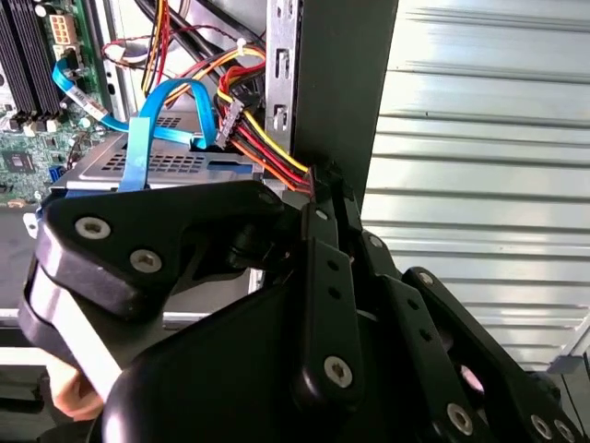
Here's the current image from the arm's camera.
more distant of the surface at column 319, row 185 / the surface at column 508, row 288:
surface at column 508, row 288
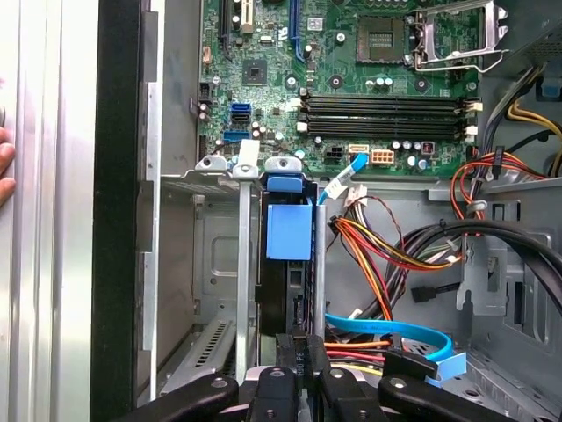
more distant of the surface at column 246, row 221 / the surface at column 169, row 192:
surface at column 169, row 192
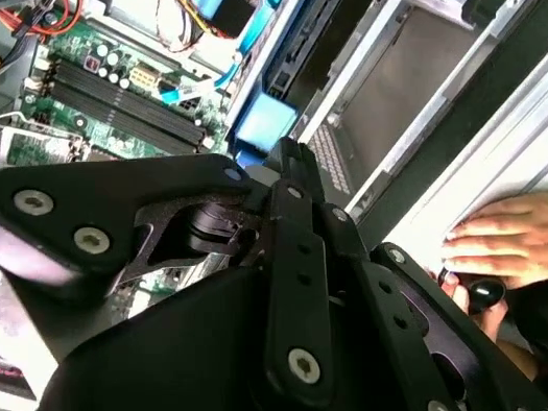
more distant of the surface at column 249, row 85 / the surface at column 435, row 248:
surface at column 435, row 248
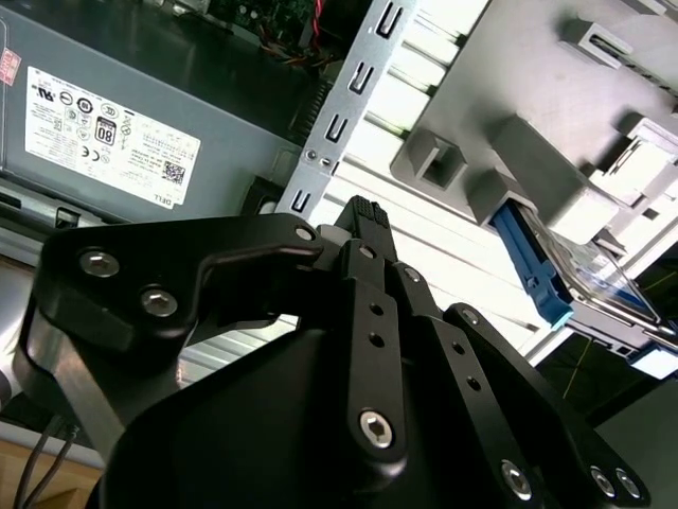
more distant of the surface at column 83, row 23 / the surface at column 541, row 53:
surface at column 541, row 53
